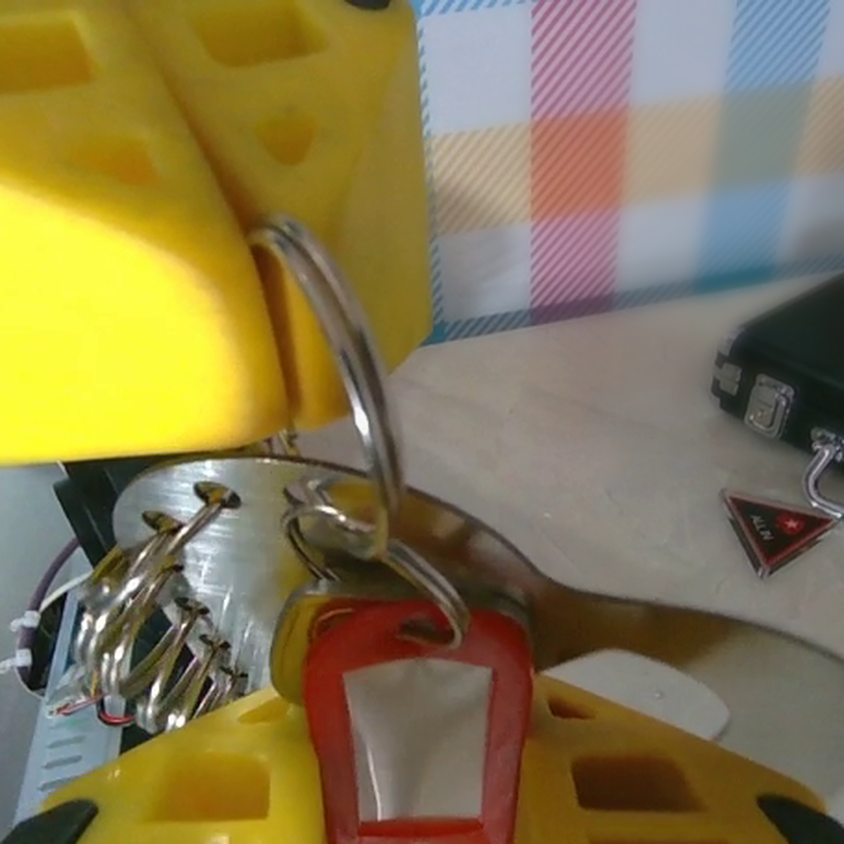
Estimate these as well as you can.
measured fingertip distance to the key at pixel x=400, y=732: 15 mm
